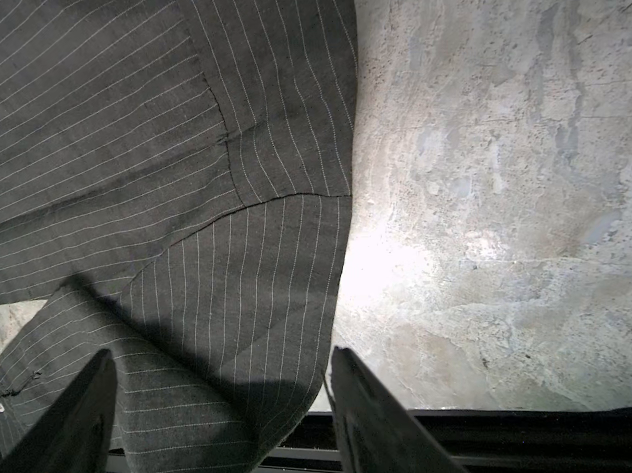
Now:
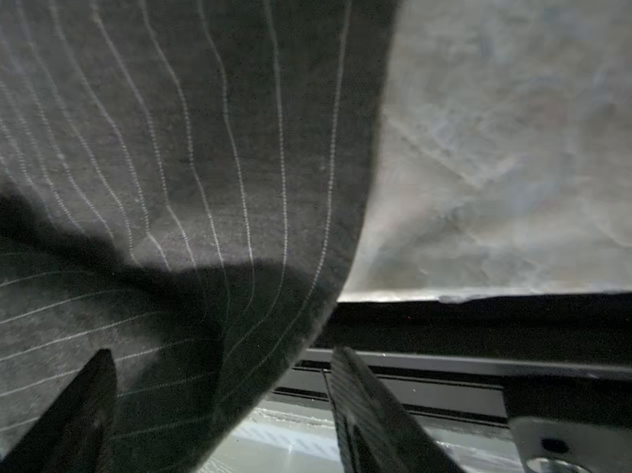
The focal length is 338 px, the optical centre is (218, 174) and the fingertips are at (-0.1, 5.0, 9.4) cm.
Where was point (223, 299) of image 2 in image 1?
[260, 400]
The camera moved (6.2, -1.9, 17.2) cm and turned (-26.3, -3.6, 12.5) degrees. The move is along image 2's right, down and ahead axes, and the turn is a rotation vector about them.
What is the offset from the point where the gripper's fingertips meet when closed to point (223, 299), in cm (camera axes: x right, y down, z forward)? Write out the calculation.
In image 1: (260, 400)
Lens distortion: small, but non-square pixels can throw off triangulation
Depth ≈ 12.2 cm
Right of the camera ≈ 0.2 cm
Down from the camera ≈ 4.2 cm
Offset = (right, down, depth) - fingertips = (0.2, 4.2, 12.2) - (-0.1, 5.0, 9.4) = (0.3, -0.8, 2.8) cm
Would closing now pinch that exact spot? no
